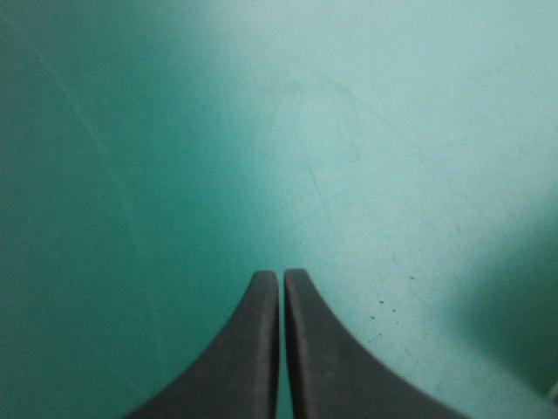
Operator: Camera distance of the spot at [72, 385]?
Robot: 13.2 inches
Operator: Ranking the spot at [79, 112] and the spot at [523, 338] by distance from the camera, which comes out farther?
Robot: the spot at [79, 112]
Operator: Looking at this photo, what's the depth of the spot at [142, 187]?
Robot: 14.7 inches
